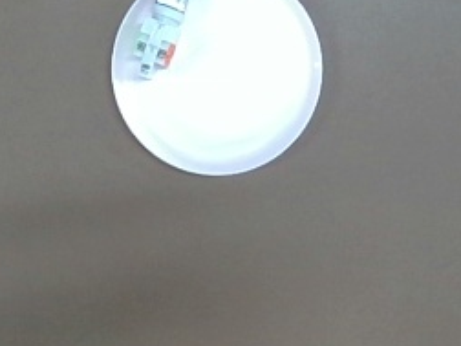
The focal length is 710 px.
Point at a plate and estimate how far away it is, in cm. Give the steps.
Position in the image: (227, 107)
Edge pixels: (112, 68), (321, 68)
Apparent size = 321 − 112 = 209 px
Real size ≈ 18.3 cm
Depth = focal length × real size / apparent size = 710 × 18.3 / 209 = 62.2 cm
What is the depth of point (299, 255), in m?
0.66
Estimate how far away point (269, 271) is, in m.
0.66
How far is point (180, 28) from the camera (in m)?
0.62
